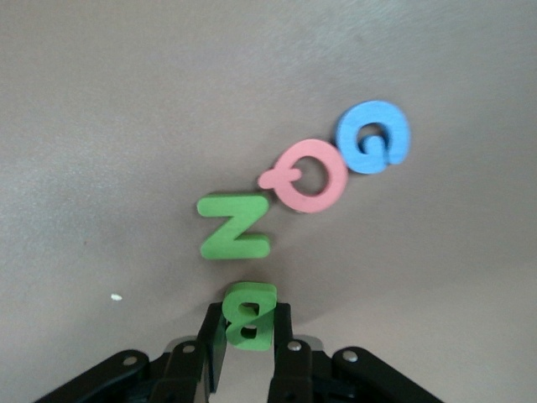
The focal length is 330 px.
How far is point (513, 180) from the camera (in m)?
0.159
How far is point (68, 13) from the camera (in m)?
0.133
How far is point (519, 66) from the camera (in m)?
0.146
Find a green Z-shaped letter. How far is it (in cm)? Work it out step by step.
Location: (228, 243)
Opposite edges: (233, 194), (234, 258)
Size in pixels = sqrt((234 - 233)^2 + (258 - 194)^2) = 64 px
Physical size ≈ 3.0 cm
Distance = focal length * physical size / size in pixels = 330 * 3.0 / 64 = 15.5 cm
